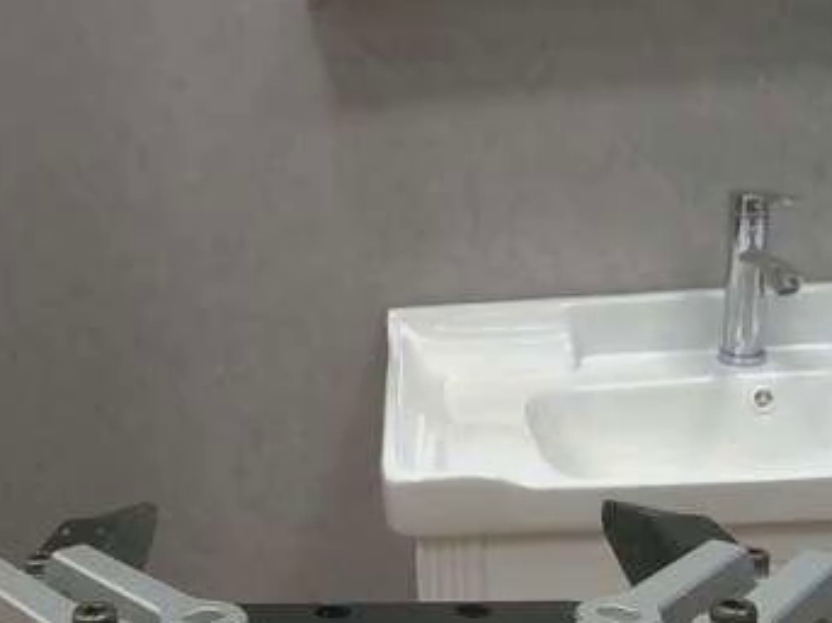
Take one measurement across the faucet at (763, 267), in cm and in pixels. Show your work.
Real span ≈ 19.2 cm
Endpoints: (756, 364), (770, 192)
Apparent span = √((770 - 756)² + (364 - 192)²) = 173 px
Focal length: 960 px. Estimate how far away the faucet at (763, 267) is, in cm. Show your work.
Distance from the camera = focal length × real span / apparent span = 960 × 19.2 / 173 = 106.5 cm
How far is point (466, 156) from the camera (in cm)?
111.0
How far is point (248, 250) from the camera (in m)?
1.146
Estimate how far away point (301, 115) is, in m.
1.109
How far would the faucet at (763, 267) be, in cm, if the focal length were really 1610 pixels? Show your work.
Distance from the camera = focal length × real span / apparent span = 1610 × 19.2 / 173 = 178.7 cm
